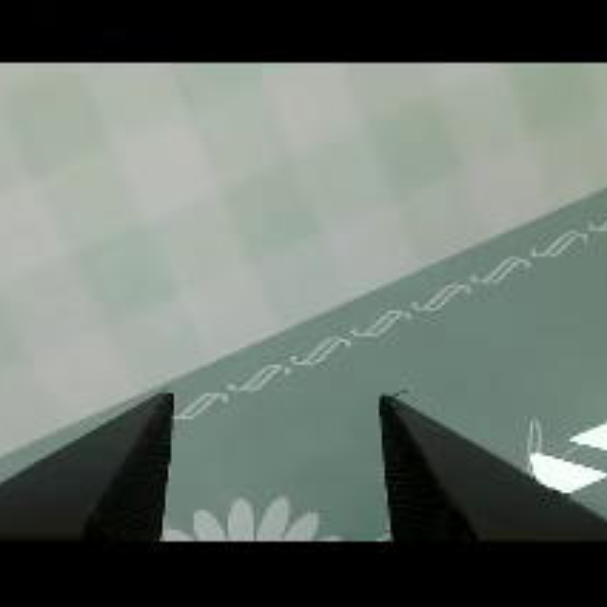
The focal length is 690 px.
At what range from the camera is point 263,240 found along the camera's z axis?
339 millimetres

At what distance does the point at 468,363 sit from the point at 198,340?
0.472 ft

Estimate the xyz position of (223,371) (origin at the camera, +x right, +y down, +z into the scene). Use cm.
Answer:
(-4.0, 3.5, 34.5)

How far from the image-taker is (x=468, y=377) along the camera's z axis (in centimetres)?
36.8

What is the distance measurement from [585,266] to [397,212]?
0.361ft

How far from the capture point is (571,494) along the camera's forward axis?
39.1 cm

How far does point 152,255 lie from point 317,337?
0.09m

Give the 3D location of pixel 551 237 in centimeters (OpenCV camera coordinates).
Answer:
(13.2, -3.5, 36.7)

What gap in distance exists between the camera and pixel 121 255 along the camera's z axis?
1.076 ft

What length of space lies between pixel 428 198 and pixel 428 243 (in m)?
0.02

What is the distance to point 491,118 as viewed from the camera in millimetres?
353

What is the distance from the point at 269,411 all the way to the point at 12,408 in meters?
0.13

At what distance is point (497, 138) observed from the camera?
355 millimetres

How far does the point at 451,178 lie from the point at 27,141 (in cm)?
20.7

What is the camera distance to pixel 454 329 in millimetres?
363

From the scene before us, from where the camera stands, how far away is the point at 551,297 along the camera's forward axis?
0.37 metres

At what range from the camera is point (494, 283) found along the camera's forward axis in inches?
14.34

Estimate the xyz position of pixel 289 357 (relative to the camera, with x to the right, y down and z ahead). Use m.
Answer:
(-0.007, 0.028, 0.350)
